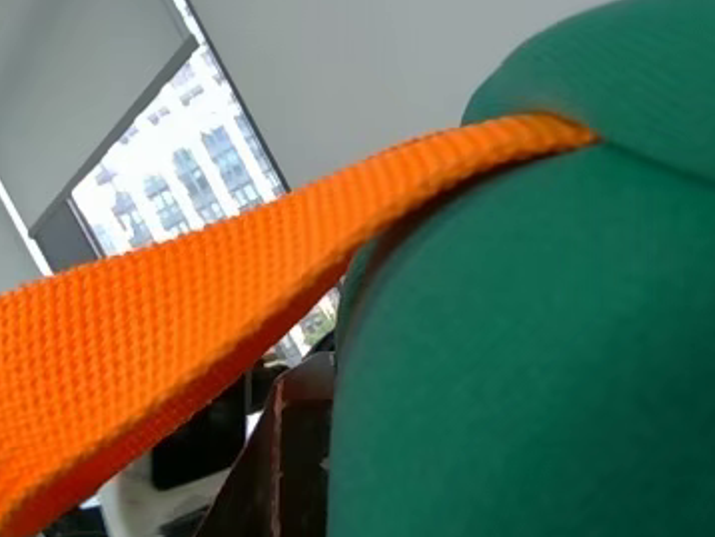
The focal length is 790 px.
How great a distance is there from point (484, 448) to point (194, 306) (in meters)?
0.024

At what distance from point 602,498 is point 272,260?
0.092 ft

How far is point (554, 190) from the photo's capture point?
2.26 inches

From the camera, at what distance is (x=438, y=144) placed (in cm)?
6.2

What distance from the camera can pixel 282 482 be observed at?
0.220ft

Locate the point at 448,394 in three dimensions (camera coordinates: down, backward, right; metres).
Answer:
(0.009, -0.056, 0.006)

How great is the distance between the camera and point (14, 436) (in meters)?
0.063

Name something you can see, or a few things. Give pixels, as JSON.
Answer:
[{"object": "teal fabric", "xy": [664, 406]}]

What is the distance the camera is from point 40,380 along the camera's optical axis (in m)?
0.060

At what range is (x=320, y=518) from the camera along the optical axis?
65 millimetres

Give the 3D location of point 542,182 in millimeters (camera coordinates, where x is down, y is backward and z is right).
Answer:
(-6, -58, 13)

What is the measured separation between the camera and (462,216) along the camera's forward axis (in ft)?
0.201

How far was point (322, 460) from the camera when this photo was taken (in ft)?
0.225
